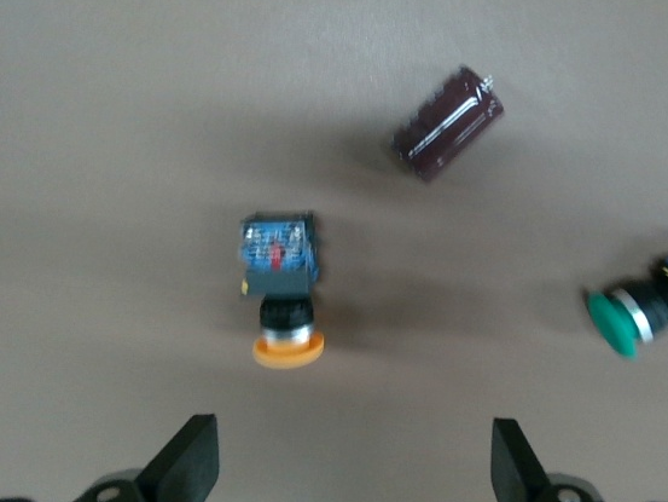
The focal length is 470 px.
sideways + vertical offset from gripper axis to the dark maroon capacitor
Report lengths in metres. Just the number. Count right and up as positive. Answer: 0.046, 0.123
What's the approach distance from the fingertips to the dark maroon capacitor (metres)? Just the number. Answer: 0.064
